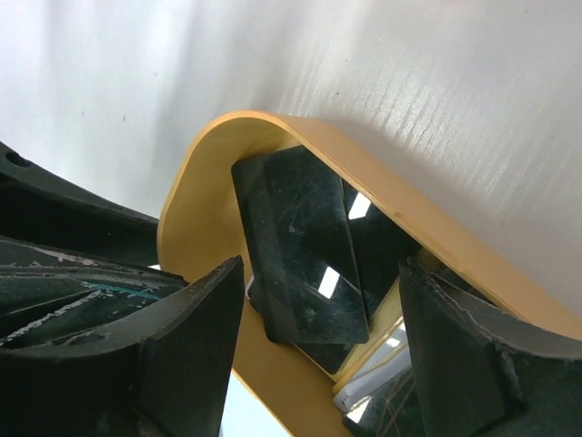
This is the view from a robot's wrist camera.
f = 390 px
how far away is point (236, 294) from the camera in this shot 5.4 in.
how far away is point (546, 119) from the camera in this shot 4.9 in.
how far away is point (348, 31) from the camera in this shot 6.3 in.
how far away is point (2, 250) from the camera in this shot 5.5 in.
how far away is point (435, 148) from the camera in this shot 5.8 in.
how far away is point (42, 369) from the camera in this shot 1.9 in.
